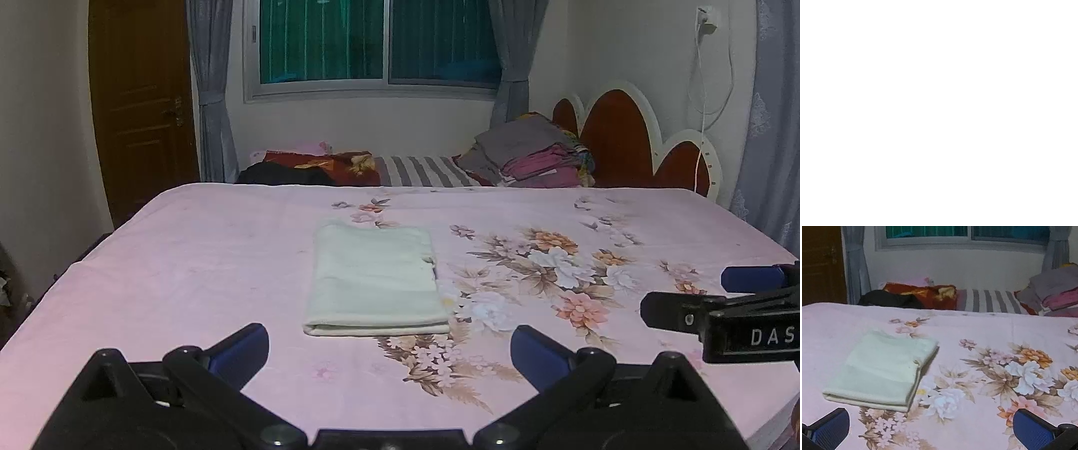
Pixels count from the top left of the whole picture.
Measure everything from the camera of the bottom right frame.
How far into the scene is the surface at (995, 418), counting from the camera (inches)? 17.2 in
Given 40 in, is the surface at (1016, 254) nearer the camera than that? no
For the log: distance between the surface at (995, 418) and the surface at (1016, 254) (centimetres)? 197.3 cm
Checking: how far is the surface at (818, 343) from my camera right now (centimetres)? 69.3 cm
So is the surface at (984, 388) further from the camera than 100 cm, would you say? no
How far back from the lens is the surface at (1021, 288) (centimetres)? 218.6 cm
